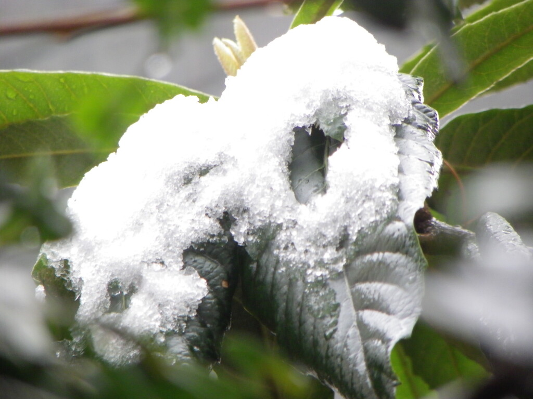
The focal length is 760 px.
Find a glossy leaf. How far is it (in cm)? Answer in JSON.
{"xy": [195, 327], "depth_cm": 27.0}
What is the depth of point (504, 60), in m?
0.352
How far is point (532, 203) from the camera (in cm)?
35.7
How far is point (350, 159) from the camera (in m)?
0.266
